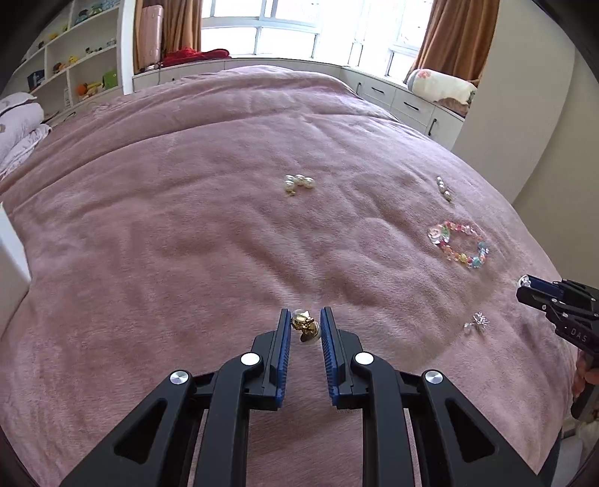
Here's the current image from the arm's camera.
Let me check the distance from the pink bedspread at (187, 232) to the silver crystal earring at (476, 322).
About 27.6 cm apart.
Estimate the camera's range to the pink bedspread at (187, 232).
18.3 cm or so.
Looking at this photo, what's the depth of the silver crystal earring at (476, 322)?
Depth: 16.3 cm.
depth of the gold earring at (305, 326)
The gold earring at (305, 326) sits about 11.9 cm away.
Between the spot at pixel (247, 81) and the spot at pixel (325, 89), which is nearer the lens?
the spot at pixel (247, 81)
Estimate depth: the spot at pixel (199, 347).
Around 12.7 cm.
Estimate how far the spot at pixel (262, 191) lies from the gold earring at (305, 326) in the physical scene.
Close to 15.8 cm.
